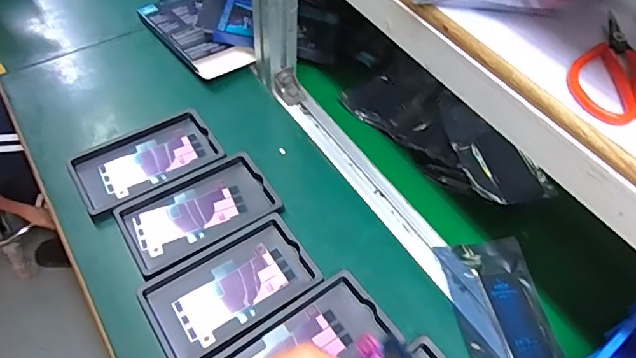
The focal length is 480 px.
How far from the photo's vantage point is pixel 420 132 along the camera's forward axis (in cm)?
60.0

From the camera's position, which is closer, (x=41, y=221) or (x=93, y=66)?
(x=93, y=66)

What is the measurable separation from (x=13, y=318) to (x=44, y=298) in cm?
7.4

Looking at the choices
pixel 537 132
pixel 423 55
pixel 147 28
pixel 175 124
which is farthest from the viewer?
pixel 147 28

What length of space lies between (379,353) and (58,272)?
1122mm

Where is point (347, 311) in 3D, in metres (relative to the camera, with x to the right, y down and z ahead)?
(0.029, 0.128, 0.464)

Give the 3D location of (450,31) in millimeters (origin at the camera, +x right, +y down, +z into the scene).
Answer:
(105, -117, 381)

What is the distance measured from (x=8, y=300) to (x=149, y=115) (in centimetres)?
84.0

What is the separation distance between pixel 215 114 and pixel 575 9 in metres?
0.404

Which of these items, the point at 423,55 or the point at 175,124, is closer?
the point at 423,55

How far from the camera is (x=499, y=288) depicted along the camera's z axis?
484 mm

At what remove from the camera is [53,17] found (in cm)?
72.2

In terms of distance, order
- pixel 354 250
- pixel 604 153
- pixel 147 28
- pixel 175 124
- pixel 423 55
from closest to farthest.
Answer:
pixel 604 153 → pixel 423 55 → pixel 354 250 → pixel 175 124 → pixel 147 28

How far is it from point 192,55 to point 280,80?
12.5cm

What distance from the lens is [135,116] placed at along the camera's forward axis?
0.587m

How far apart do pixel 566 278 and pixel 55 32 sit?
0.762m

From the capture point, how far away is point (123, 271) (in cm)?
47.6

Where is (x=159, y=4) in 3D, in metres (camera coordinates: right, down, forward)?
(-0.234, -0.257, 0.709)

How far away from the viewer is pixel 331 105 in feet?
2.194

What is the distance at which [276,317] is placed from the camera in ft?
1.470

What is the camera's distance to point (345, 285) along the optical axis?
47.6 centimetres

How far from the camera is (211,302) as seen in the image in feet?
1.522

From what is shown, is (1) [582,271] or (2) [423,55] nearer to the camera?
(2) [423,55]
